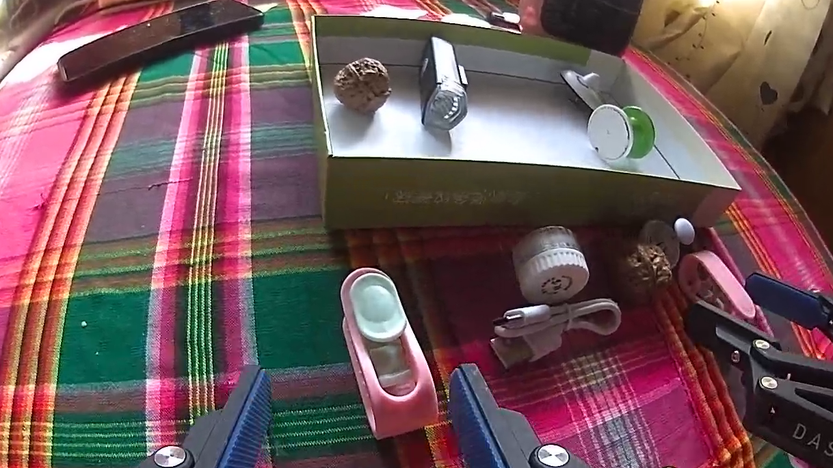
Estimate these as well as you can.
Operator: Tearing strips off a print of this image starting at its top, which of the pink clip at pixel (394,389) or the walnut at pixel (360,85) is torn away first?
Robot: the walnut
Operator: In 'the pink clip at pixel (394,389) is ___ the camera than the walnut at pixel (360,85)', which phrase, closer to or farther from, would make the sentence wrong?
Robot: farther from
